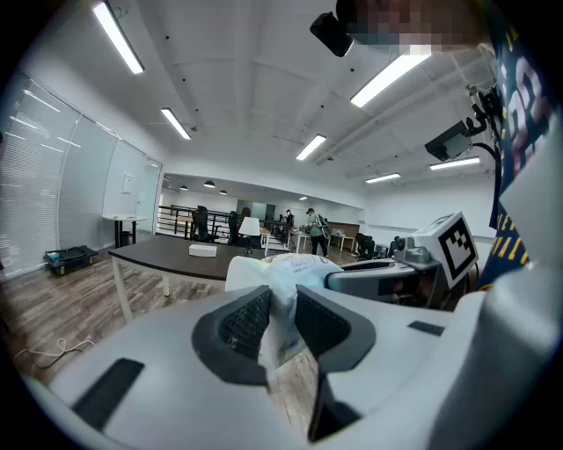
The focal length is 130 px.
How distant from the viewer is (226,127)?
3.27m

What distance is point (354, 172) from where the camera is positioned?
4.74 meters

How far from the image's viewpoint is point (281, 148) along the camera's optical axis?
415.7 centimetres

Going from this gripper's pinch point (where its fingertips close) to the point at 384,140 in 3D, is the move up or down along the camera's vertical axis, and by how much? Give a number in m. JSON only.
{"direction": "up", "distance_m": 2.183}

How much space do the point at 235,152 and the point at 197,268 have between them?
14.149 feet

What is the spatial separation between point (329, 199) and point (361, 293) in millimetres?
5270

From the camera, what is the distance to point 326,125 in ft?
9.14

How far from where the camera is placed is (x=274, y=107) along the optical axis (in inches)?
99.98

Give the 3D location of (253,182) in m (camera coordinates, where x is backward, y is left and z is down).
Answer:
(-4.236, 0.910, -1.358)

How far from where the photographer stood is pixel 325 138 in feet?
7.29

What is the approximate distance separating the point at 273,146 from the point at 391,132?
11.345 ft

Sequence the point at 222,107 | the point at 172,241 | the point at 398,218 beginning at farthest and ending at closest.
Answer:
the point at 398,218, the point at 222,107, the point at 172,241

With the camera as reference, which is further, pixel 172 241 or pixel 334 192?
pixel 334 192

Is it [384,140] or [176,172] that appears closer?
[384,140]

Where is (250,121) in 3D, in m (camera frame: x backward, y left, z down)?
(-3.097, 0.857, -2.812)

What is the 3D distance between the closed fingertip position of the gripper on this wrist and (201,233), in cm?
314.0

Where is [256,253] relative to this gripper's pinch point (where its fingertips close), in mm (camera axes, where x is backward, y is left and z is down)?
(-1233, 266, 260)

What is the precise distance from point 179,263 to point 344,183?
5.86 meters

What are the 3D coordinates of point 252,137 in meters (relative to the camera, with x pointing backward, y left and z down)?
(-3.758, 0.933, -2.741)

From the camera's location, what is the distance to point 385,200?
4499 millimetres

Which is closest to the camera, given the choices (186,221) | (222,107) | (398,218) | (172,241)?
(172,241)

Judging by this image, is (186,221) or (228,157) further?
(228,157)

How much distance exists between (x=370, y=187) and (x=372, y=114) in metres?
3.98

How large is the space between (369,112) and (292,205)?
4.72m

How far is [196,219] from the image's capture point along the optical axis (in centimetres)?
265.5

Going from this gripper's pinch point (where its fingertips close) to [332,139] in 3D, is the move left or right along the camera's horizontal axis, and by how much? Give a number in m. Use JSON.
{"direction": "right", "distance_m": 1.447}

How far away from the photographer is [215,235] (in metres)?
2.94
